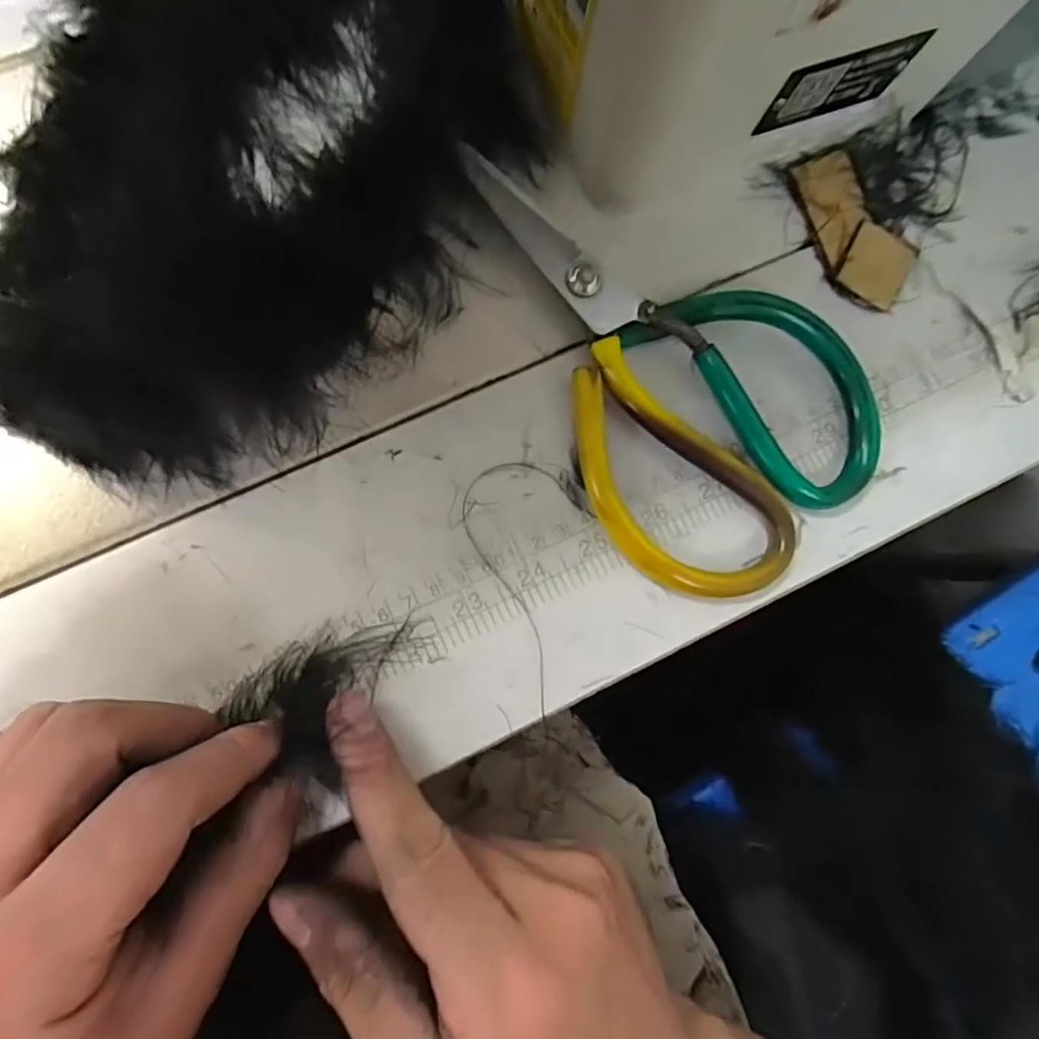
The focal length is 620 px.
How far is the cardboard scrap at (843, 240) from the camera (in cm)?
24.7
